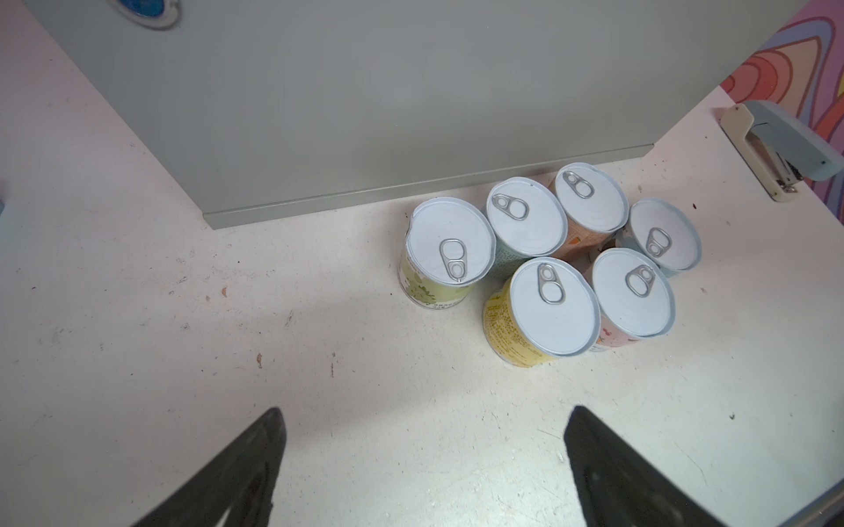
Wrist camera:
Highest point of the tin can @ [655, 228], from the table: 6.2 cm
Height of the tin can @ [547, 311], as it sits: 6.2 cm
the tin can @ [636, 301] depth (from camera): 24.4 cm
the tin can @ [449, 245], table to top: 6.1 cm
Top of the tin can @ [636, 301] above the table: 6.1 cm
